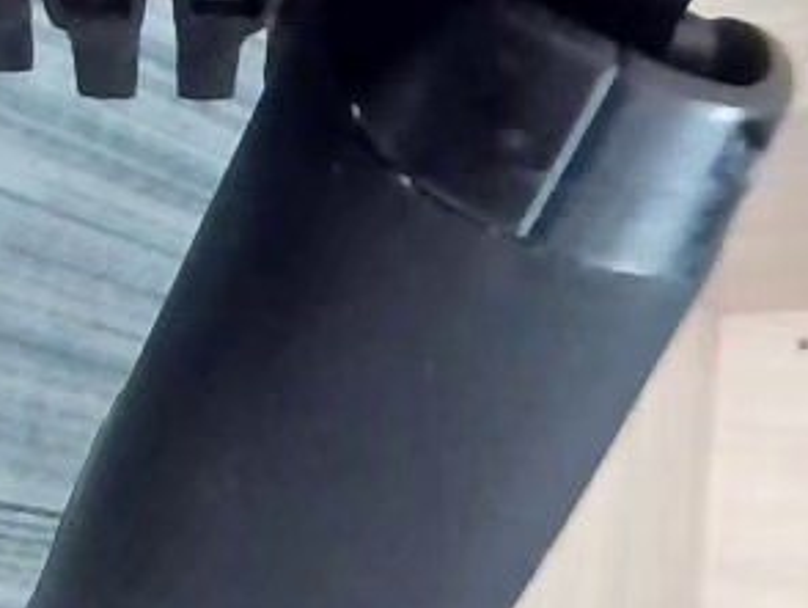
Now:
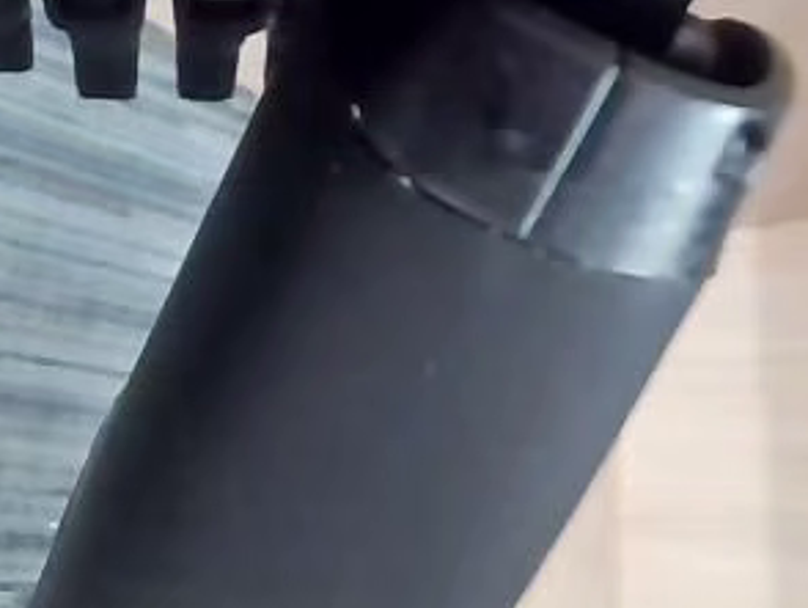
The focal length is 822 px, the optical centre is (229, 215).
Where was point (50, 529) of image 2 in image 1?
hidden
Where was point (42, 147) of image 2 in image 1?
hidden
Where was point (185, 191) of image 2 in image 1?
hidden
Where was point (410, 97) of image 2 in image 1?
on the gripper
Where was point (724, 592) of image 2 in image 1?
out of view
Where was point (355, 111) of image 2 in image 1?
on the gripper
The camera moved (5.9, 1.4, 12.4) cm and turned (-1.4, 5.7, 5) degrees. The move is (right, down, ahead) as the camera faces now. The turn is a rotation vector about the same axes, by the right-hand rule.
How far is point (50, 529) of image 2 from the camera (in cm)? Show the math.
Match in image 1: hidden, so can't triangulate
Estimated depth ~ 47.5 cm
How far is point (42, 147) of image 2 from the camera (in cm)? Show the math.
Match in image 1: hidden, so can't triangulate
Estimated depth ~ 51.1 cm
